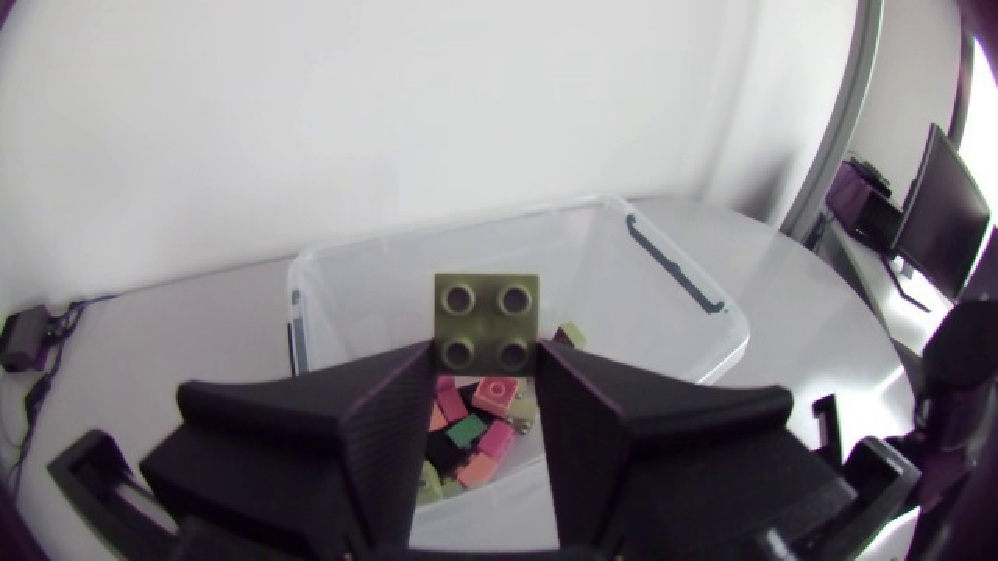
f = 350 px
The segment joining the olive brick at <485, 323> and the container at <655, 257> has a length of 23.3 cm.
To fit around the olive brick at <485, 323>, the fingers should spread 3.0 cm.
The range from the camera to the olive brick at <485, 323> is 10.0 cm.
From the look of it, the container at <655, 257> is 28.0 cm from the camera.
